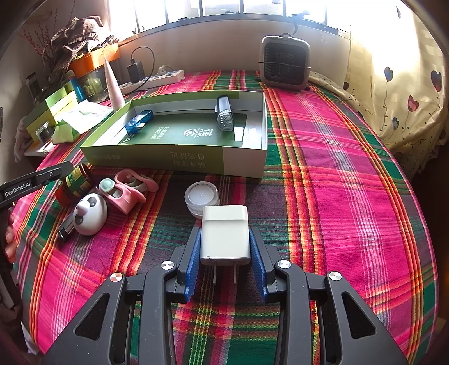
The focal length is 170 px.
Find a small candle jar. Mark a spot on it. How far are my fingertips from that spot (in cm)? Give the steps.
Where the fingertips would meet: at (224, 236), depth ≈ 12.9 cm
Small candle jar: at (201, 194), depth ≈ 13.7 cm
Ahead = object depth − fingertip depth = 13.7 − 12.9 = 0.8 cm
Right of the fingertips ≈ -1.8 cm
Down from the fingertips ≈ -3.2 cm
Straight-line distance = √(ahead² + right² + down²) = √(0.8² + (-1.8)² + (-3.2)²) = 3.8 cm
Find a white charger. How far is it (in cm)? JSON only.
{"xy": [225, 230], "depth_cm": 11.3}
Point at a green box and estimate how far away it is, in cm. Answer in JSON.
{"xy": [183, 138], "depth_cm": 21.5}
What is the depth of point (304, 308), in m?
0.049
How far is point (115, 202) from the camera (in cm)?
13.3
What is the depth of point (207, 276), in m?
0.111
